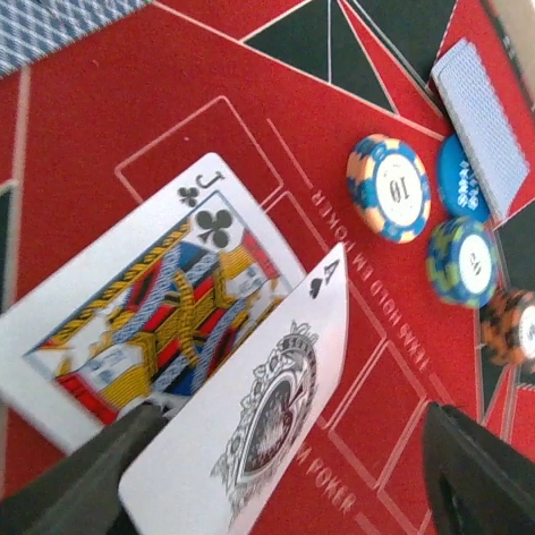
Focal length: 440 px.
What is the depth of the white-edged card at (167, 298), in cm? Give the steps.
Real size ≈ 8.6 cm
Edge pixels: (20, 414), (268, 219)
Size in pixels = √((268 - 20)² + (414 - 219)²) = 315 px
Distance = focal length × real size / size in pixels = 440 × 8.6 / 315 = 12.0 cm
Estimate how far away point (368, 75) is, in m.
0.19
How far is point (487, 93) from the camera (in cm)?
24.6
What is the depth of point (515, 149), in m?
0.26
